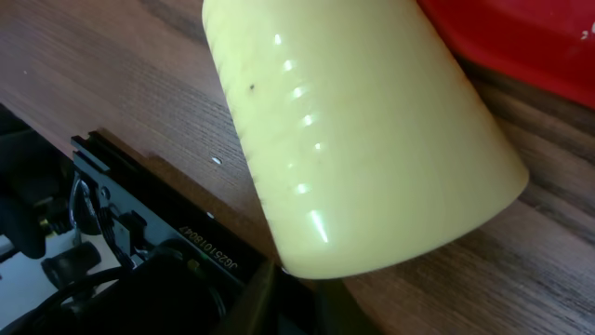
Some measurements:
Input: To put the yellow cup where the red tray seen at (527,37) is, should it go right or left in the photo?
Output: right
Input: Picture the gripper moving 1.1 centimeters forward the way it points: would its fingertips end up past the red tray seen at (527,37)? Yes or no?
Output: no
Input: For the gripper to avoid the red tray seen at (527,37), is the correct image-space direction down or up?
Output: down
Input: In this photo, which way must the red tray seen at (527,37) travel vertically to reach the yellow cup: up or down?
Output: down
